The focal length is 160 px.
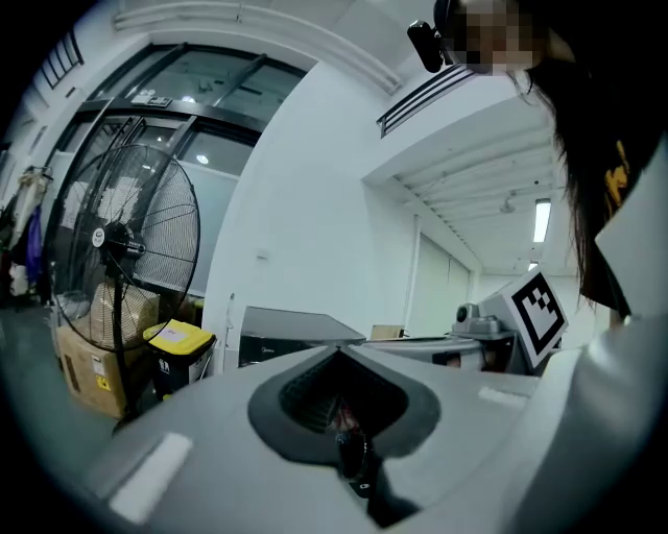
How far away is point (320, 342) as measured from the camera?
2.054ft

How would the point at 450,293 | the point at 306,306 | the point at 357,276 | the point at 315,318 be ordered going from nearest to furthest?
the point at 315,318, the point at 306,306, the point at 357,276, the point at 450,293

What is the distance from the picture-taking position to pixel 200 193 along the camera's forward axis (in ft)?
3.837

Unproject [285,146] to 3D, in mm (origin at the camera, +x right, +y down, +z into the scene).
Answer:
(-481, -1183, 1241)

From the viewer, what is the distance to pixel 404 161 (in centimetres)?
127.3

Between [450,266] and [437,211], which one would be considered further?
[450,266]

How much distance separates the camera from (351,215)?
5.234 ft

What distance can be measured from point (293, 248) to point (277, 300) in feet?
1.518

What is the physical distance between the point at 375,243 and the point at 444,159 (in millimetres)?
1242

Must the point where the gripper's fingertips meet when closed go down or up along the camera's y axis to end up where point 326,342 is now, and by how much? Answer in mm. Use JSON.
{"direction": "down", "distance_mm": 259}

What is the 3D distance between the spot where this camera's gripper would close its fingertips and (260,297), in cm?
125.1

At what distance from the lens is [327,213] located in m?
1.462

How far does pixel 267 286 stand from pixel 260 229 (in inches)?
18.19

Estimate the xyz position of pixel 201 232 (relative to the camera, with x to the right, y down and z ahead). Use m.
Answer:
(-1.261, -0.359, 1.202)

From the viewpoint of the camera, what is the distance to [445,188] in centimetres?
170.8

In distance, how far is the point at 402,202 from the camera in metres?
1.995

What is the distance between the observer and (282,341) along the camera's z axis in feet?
1.808

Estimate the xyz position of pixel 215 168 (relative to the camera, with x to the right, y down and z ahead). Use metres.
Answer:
(-1.273, -1.078, 1.255)

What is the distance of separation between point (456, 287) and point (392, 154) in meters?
3.543

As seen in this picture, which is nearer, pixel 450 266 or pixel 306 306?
pixel 306 306

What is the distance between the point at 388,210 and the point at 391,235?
329 millimetres

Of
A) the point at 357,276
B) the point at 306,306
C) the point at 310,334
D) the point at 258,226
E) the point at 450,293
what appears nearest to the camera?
the point at 310,334

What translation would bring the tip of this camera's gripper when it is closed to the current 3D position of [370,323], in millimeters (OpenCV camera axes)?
(381, 564, 1616)

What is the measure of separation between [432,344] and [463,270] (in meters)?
4.911

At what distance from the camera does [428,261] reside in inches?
103.12

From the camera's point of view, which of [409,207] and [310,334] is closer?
[310,334]

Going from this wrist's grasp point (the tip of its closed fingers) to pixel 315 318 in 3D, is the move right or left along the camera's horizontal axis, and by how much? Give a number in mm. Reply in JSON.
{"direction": "left", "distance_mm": 138}
